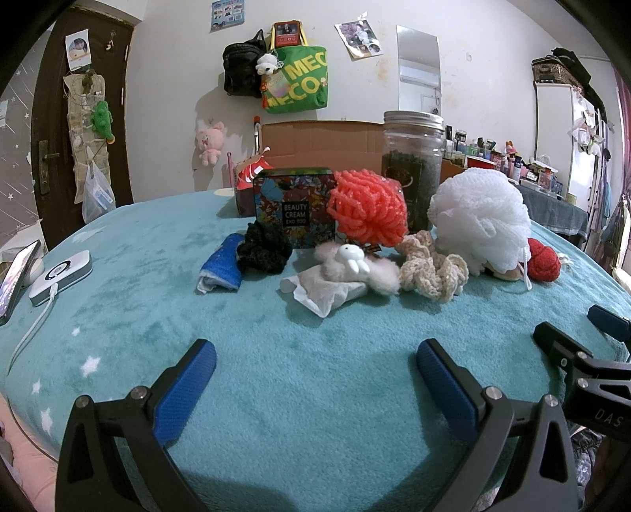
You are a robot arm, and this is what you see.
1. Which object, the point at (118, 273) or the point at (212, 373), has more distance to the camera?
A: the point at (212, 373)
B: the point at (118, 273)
B
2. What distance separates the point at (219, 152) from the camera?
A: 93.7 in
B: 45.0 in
B
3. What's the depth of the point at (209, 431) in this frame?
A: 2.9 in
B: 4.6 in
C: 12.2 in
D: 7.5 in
A
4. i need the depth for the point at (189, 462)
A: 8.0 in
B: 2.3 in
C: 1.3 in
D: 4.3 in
B
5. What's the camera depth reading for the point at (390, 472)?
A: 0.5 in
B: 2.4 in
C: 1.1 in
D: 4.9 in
B
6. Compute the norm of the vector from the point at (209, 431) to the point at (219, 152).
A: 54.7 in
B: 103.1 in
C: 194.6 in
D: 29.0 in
A
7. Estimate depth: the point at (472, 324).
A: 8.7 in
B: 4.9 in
B
